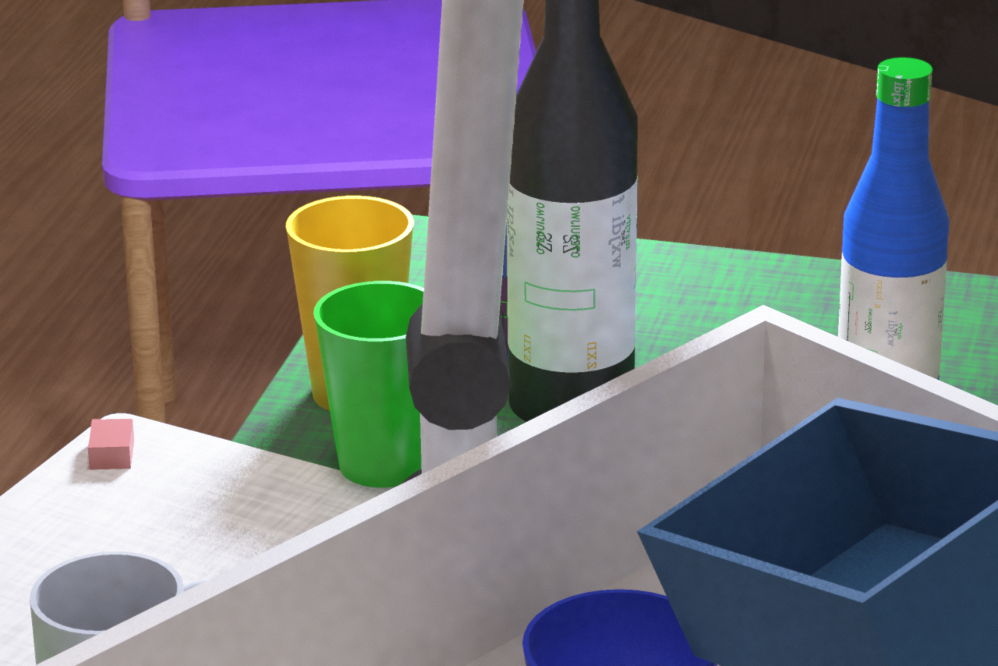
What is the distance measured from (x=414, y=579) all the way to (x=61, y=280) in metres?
2.241

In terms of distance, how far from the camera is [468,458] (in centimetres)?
156.6

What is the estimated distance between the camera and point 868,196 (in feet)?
5.726

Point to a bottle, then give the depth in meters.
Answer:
(897,231), 1.739 meters

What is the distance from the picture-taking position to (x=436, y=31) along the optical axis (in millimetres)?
3215

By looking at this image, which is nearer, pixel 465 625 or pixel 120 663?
pixel 120 663

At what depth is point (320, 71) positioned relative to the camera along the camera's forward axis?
123.02 inches

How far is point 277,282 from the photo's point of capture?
146.60 inches

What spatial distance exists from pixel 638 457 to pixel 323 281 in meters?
0.250

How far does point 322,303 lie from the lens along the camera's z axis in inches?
69.21

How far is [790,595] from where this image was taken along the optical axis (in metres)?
1.403

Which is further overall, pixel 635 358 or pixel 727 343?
pixel 635 358

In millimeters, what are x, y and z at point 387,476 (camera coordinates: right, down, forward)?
(-64, 82, 1769)

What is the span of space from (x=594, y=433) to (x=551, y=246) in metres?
0.187

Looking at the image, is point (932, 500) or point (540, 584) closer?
point (932, 500)

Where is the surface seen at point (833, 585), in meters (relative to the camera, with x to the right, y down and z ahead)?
(0.149, 0.112, 1.371)

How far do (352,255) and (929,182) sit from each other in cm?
33.4

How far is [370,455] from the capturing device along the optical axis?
1.762 meters
